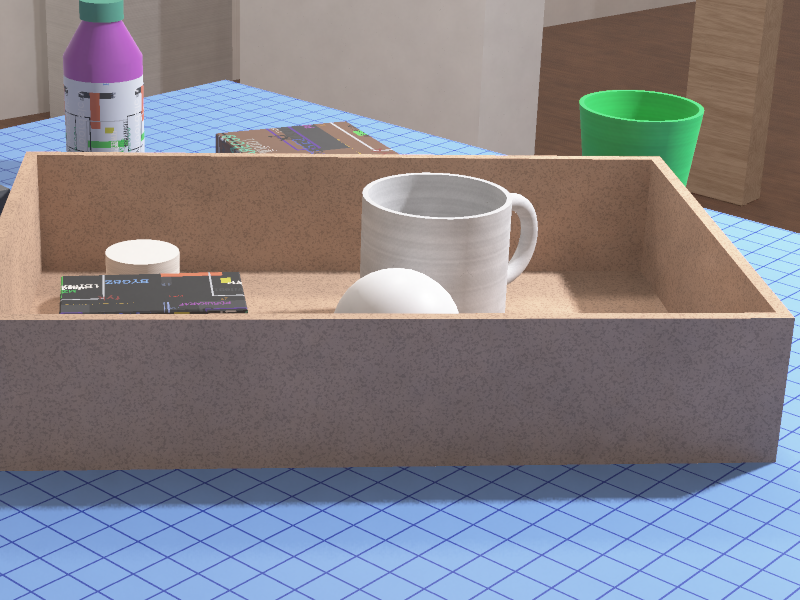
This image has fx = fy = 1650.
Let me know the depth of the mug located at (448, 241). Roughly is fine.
Around 86 cm.
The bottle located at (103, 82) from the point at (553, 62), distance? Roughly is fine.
They're about 363 cm apart.
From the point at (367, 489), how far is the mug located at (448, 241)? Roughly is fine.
Approximately 17 cm.
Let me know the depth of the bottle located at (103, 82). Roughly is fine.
The bottle located at (103, 82) sits about 112 cm away.
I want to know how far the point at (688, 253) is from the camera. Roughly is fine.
About 92 cm.
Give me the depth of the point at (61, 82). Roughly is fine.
Around 380 cm.
